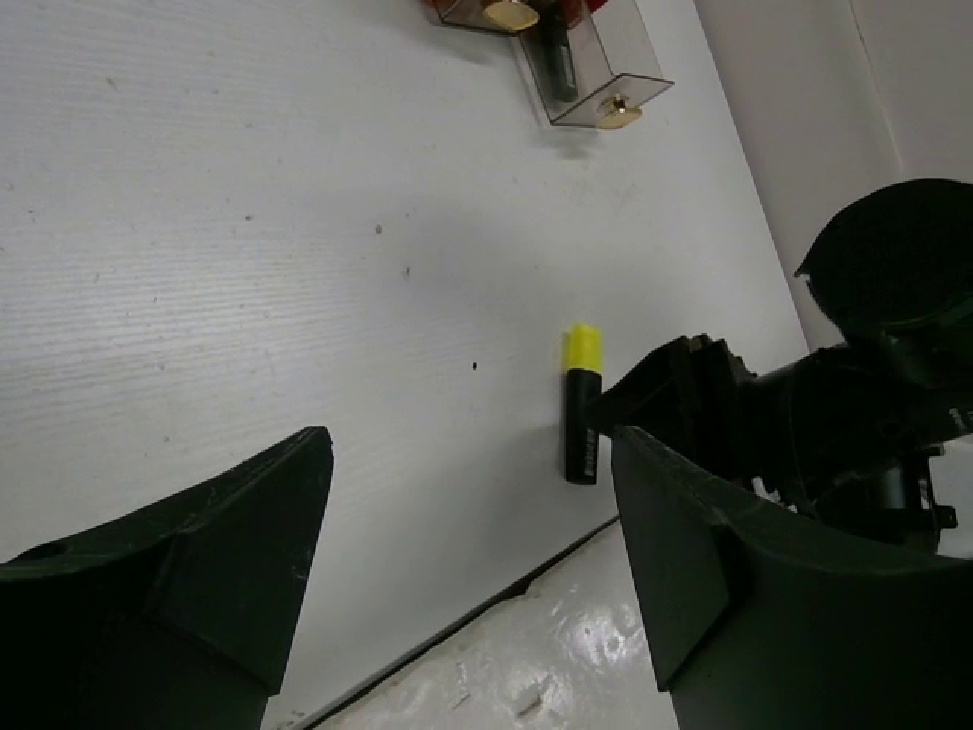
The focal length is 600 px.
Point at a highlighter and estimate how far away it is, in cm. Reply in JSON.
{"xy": [583, 349], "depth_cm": 39.1}
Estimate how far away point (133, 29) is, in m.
0.26
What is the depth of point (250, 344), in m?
0.26
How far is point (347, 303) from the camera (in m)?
0.30
